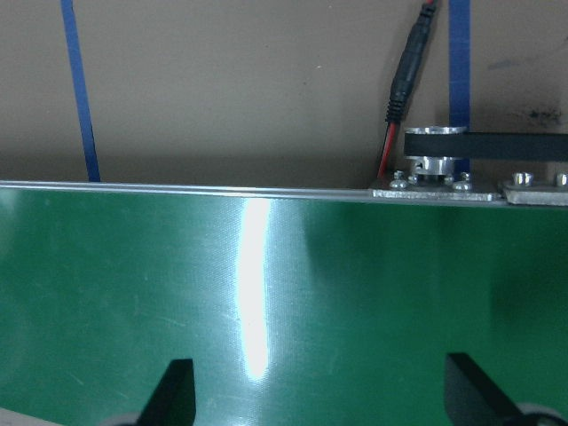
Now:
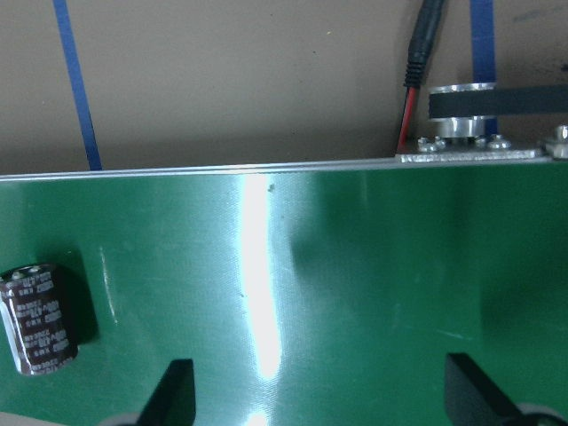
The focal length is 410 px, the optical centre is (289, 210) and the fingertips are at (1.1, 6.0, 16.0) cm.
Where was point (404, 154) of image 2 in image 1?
[375, 189]
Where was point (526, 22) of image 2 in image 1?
[500, 70]
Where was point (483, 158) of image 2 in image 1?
[445, 198]
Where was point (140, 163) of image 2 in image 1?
[139, 176]
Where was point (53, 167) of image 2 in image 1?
[52, 174]
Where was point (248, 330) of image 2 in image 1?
[239, 335]
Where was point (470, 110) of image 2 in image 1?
[441, 151]
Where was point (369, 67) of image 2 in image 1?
[354, 101]
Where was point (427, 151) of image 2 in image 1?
[397, 187]
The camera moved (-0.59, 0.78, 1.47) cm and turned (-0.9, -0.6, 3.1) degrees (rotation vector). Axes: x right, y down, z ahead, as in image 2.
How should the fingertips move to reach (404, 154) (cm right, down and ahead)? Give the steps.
In image 1: (375, 189)
Lens distortion: small
With the camera's turn undone = (375, 189) rotated by (0.9, 0.6, -3.1) degrees = (378, 178)
Parallax in x = 378 - 404 = -26 px
Pixels from centre = 378 - 289 = 89 px
Depth = (focal length · move right - pixels from centre · move ahead) / parallax = (410 · (-0.59) - 89 · 1.47) / (-26) = (-241.9 - 130.83) / (-26) = -372.73 / (-26) = 14.3 cm
Right of the camera = (x - centre x) · depth / focal length = (404 - 289) · 14.3 / 410 = 4.0 cm
Down from the camera = (y - centre y) · depth / focal length = (154 - 210) · 14.3 / 410 = -2.0 cm
From the fingertips = (right, down, depth) - fingertips = (4.0, -2.0, 14.3) - (1.1, 6.0, 16.0) = (2.9, -8.0, -1.7) cm
Would closing now pinch that exact spot? no
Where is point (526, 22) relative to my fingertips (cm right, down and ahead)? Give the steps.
In image 1: (500, 70)
Lens distortion: small
With the camera's turn undone = (500, 70) rotated by (0.9, 0.6, -3.1) degrees = (499, 51)
Parallax in y = 51 - 22 = 29 px
Pixels from centre = 51 - 210 = -159 px
Depth = (focal length · move down - pixels from centre · move ahead) / parallax = (410 · 0.78 - (-159) · 1.47) / 29 = (319.8 - (-233.73)) / 29 = 553.53 / 29 = 19.1 cm
Right of the camera = (x - centre x) · depth / focal length = (526 - 289) · 19.1 / 410 = 11.0 cm
Down from the camera = (y - centre y) · depth / focal length = (22 - 210) · 19.1 / 410 = -8.8 cm
From the fingertips = (right, down, depth) - fingertips = (11.0, -8.8, 19.1) - (1.1, 6.0, 16.0) = (9.9, -14.8, 3.1) cm
Would closing now pinch that exact spot? no
